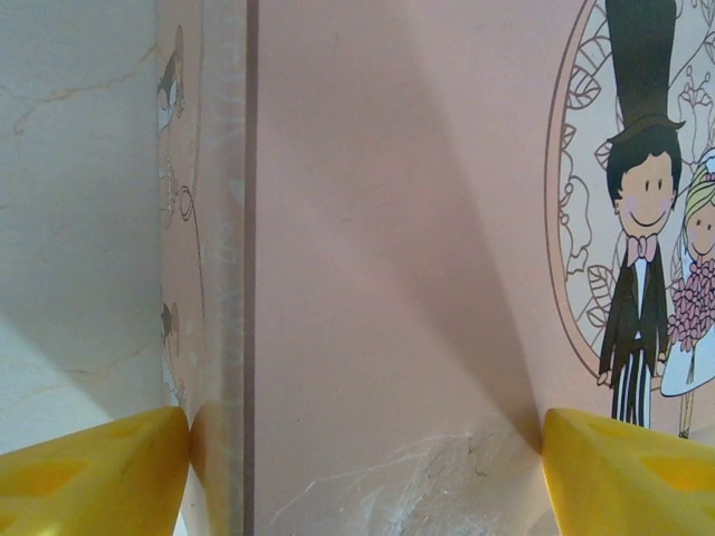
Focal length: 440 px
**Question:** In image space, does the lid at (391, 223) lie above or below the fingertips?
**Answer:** Above

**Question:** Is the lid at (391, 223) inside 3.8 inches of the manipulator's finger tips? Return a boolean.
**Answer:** True

